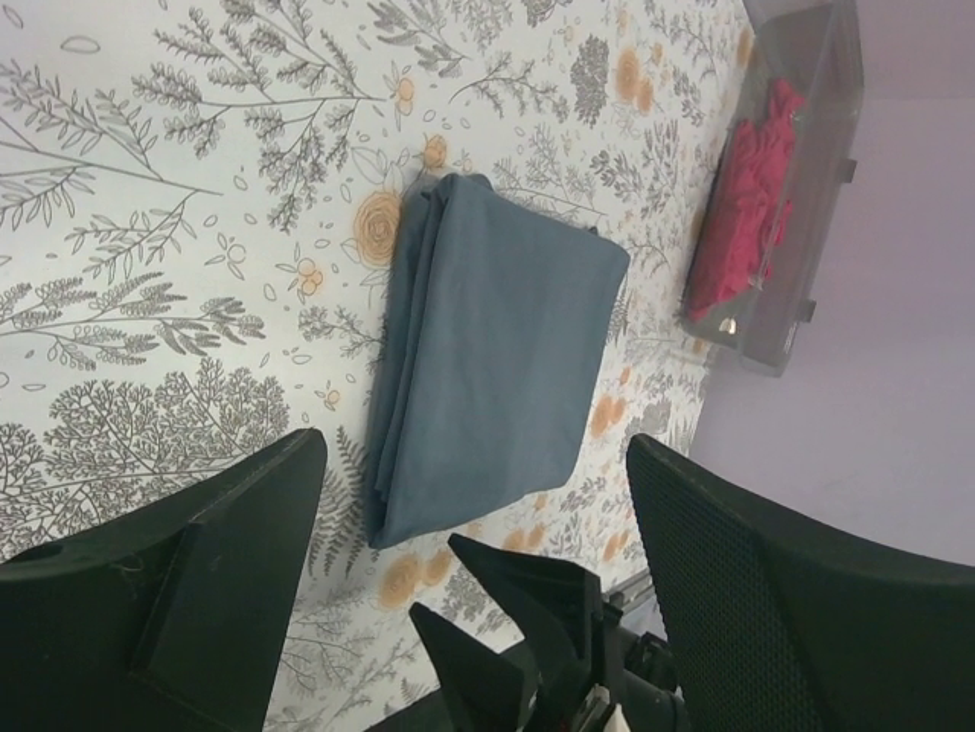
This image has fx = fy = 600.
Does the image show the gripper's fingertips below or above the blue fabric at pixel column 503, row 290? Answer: below
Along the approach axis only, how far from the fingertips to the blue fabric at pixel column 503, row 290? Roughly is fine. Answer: 19 cm
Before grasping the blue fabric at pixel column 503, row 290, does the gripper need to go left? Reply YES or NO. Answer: NO
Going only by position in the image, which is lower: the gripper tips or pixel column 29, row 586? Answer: pixel column 29, row 586
